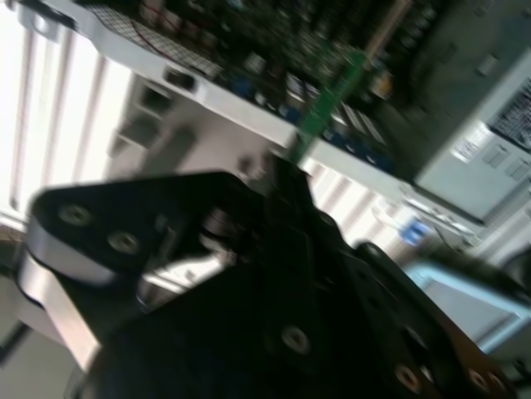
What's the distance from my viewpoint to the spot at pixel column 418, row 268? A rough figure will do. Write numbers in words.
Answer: forty-four centimetres
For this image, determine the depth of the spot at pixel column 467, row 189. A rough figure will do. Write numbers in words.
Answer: twenty-three centimetres
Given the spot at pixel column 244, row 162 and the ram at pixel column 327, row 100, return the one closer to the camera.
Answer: the ram at pixel column 327, row 100
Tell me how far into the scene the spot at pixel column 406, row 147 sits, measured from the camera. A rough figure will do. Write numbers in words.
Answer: twenty-six centimetres
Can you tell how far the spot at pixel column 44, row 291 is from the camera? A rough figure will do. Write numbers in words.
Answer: seven centimetres
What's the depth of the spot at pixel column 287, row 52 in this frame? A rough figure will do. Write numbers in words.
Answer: thirty-three centimetres
